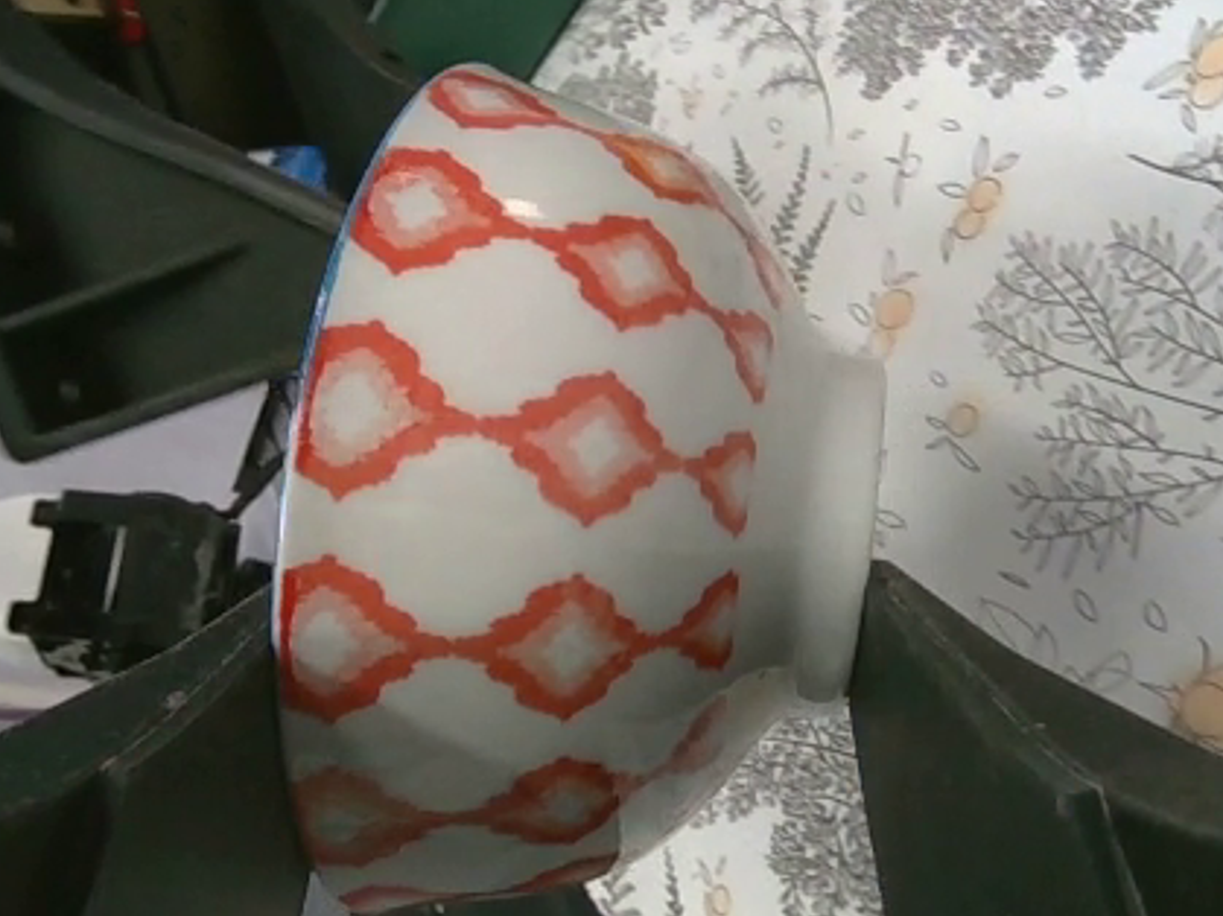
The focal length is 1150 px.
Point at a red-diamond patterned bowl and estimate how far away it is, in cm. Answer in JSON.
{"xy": [585, 453], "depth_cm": 11.3}
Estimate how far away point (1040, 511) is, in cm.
24.6
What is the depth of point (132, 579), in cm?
48.1
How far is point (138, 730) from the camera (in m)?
0.09
